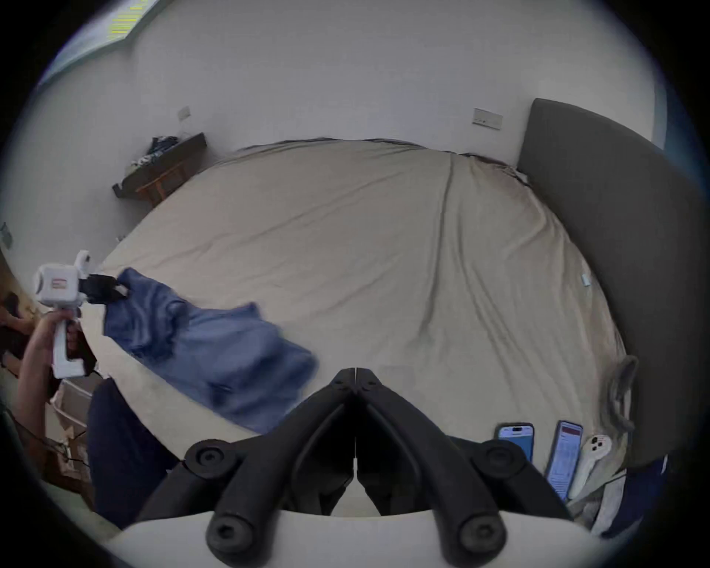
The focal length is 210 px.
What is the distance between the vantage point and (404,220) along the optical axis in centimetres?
51.1

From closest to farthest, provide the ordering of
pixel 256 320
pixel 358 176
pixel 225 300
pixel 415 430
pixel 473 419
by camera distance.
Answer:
pixel 415 430, pixel 473 419, pixel 256 320, pixel 225 300, pixel 358 176

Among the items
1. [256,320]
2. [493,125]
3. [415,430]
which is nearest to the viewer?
[415,430]

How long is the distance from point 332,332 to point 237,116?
5.311 feet

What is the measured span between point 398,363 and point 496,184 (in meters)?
0.880

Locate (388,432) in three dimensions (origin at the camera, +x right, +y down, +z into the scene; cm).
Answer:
(1.2, 5.2, 6.1)

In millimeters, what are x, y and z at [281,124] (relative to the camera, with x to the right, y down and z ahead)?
(-478, -1037, 1053)

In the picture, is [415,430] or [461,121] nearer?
[415,430]

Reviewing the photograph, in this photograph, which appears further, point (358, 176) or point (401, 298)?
point (358, 176)

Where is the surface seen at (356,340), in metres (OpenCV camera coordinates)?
(0.003, 0.087, 0.318)

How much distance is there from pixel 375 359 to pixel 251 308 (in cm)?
23.2

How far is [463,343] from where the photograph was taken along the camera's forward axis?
12.11 inches

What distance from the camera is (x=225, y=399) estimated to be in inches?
9.63

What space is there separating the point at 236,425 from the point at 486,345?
415 mm

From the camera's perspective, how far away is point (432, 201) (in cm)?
57.9

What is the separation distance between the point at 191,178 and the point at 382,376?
4.894ft

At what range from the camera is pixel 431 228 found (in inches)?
19.40

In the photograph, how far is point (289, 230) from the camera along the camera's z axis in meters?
0.499

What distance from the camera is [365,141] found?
1049 millimetres

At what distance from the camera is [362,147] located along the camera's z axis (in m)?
0.964

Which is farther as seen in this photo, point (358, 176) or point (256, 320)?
point (358, 176)

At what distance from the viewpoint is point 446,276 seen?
0.395 metres

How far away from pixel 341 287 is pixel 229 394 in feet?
0.858
